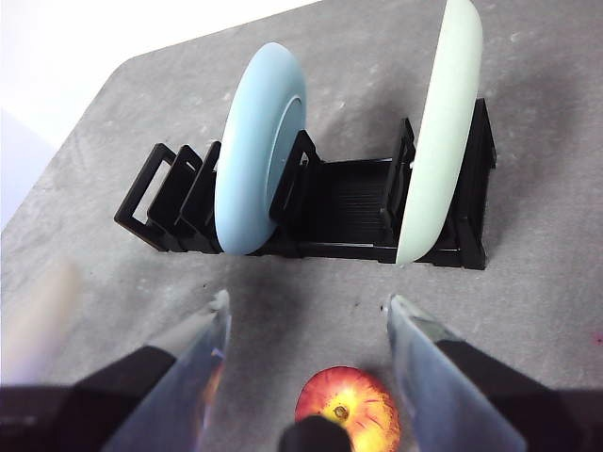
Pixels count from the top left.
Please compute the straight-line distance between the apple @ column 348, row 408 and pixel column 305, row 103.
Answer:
283 millimetres
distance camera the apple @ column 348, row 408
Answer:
286 millimetres
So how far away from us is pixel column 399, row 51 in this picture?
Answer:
561 millimetres
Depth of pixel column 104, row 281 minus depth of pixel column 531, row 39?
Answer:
118 millimetres
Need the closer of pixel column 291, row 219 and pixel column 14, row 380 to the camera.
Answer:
pixel column 291, row 219
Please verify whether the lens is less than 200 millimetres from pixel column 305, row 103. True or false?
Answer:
false
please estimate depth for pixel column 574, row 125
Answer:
388 millimetres
